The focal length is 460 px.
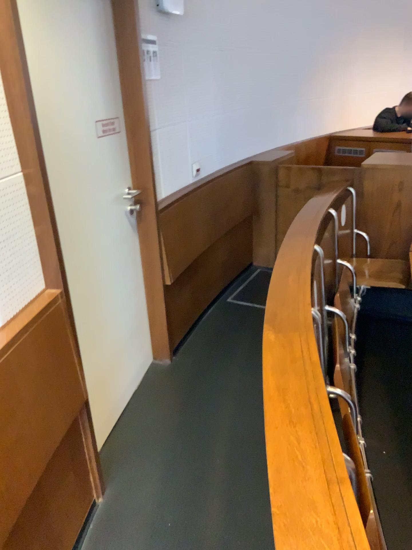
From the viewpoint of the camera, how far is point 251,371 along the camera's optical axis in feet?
8.22

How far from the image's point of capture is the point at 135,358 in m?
2.40

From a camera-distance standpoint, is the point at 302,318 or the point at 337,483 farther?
the point at 302,318

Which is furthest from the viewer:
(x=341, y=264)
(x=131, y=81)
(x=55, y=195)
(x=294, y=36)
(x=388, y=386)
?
(x=294, y=36)

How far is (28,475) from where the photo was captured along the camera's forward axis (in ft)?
4.02

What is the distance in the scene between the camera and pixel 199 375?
2477 mm

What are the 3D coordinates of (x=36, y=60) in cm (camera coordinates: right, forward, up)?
(-53, 144, 65)

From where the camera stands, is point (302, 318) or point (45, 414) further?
point (302, 318)

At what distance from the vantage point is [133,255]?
7.59 feet

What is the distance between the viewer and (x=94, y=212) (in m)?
1.91

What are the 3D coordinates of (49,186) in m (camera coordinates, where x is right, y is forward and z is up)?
(-0.52, 1.54, 0.27)

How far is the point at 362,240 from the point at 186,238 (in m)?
1.30

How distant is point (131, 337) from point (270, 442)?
146 centimetres

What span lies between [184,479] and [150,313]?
928 millimetres

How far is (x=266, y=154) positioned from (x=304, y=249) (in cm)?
219

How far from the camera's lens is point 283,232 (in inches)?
146

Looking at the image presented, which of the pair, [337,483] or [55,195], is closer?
[337,483]

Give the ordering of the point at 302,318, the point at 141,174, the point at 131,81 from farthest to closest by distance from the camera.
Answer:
1. the point at 141,174
2. the point at 131,81
3. the point at 302,318

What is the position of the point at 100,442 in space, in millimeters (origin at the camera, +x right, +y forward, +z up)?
(-458, 2031, -763)

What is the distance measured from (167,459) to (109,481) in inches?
9.8

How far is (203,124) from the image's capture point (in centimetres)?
297

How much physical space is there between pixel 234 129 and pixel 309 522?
300 centimetres

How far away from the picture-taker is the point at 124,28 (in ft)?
6.32
